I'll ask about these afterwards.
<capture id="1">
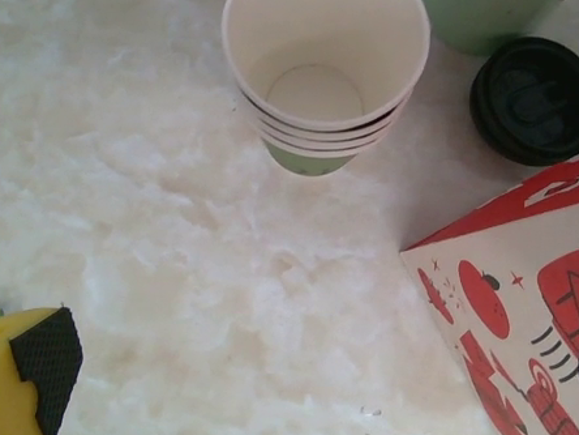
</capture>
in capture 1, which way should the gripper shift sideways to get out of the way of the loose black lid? left
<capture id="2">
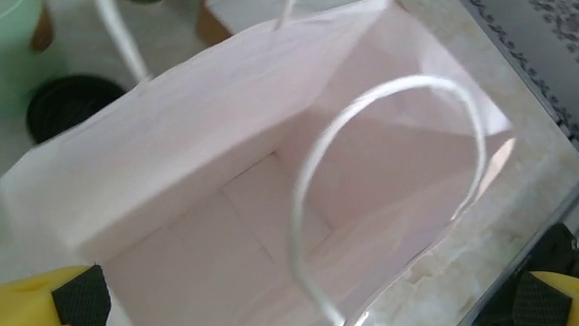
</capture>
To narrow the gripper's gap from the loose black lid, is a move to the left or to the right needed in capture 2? left
